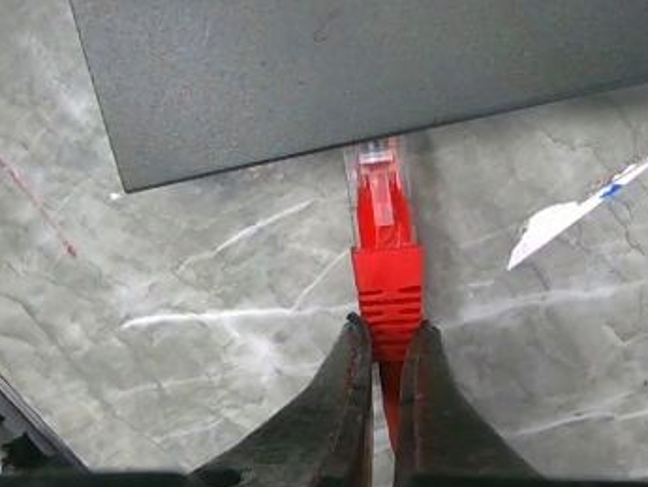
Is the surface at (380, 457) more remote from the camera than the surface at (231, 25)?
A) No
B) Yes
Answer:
A)
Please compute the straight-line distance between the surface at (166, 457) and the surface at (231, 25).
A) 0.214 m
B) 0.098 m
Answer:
B)
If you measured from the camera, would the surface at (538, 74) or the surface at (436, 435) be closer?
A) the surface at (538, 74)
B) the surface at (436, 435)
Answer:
B)
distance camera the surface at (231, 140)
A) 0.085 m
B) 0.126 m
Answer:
B)
